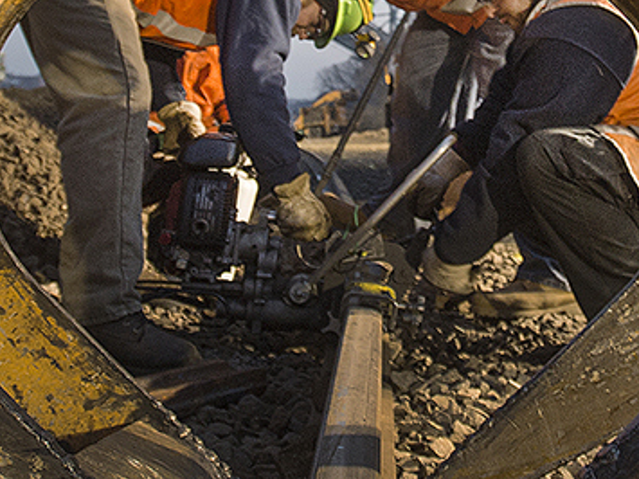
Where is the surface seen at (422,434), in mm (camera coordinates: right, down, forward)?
(305, 566, 2791)

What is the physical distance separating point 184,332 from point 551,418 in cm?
259

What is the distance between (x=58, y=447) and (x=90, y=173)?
9.33ft

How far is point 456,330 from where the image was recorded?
411 cm

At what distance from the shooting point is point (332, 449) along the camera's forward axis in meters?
1.90

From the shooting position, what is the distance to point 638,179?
3591mm

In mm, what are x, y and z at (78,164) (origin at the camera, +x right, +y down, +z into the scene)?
(-954, -300, 3950)

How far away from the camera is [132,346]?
3.77 metres

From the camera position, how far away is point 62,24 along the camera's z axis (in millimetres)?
3917

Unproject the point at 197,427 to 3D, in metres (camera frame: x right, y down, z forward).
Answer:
(-0.35, 0.55, 2.89)

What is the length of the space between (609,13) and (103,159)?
2.09 metres

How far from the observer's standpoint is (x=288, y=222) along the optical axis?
13.0 feet

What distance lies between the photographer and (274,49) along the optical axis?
13.5 feet

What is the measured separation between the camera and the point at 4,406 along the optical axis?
118 cm

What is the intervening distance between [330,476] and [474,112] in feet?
12.1

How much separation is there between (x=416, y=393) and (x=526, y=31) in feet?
5.79

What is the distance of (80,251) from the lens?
394 centimetres

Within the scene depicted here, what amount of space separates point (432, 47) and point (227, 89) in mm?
1765
